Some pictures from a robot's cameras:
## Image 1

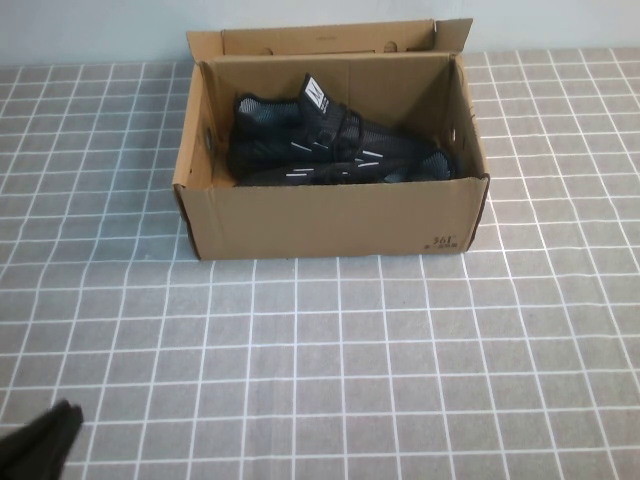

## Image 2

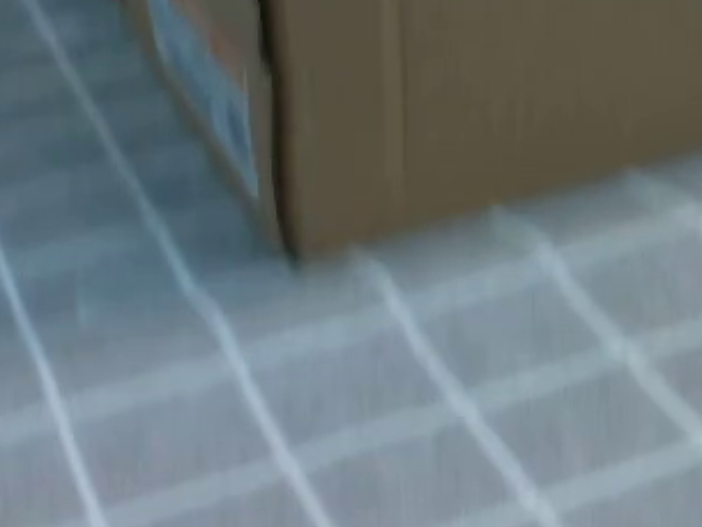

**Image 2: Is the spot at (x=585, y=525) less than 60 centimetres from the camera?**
yes

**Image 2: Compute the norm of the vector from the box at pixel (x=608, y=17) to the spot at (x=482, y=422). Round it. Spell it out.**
thirteen centimetres

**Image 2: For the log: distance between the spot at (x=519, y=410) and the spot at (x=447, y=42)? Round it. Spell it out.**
ten centimetres

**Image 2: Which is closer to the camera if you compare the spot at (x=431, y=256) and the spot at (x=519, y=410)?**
the spot at (x=519, y=410)

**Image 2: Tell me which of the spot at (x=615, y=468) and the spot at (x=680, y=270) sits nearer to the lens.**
the spot at (x=615, y=468)

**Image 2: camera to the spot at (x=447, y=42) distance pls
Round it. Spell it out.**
thirty-nine centimetres

